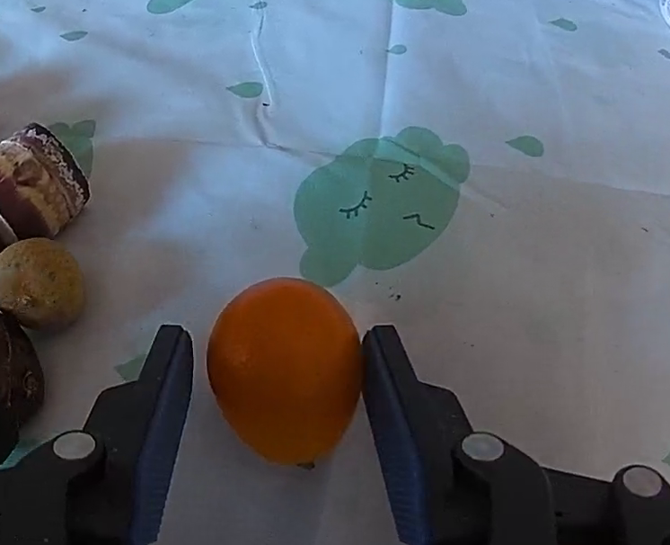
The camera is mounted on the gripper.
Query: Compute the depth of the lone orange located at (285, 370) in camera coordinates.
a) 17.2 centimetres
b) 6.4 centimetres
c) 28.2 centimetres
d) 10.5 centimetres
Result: d)
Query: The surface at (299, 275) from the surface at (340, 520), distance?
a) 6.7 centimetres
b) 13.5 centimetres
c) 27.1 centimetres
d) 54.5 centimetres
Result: a)
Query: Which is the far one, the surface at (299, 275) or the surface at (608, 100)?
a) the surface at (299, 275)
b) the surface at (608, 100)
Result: b)
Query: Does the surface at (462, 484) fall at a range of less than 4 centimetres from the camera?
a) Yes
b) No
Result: b)
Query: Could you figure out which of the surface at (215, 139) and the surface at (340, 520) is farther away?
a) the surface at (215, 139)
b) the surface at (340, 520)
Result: a)
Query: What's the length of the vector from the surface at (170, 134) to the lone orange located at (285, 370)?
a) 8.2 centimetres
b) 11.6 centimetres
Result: b)
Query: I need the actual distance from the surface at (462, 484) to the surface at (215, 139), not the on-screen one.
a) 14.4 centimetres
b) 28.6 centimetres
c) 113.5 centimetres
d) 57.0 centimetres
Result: a)
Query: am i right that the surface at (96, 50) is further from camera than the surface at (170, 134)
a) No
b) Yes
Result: b)
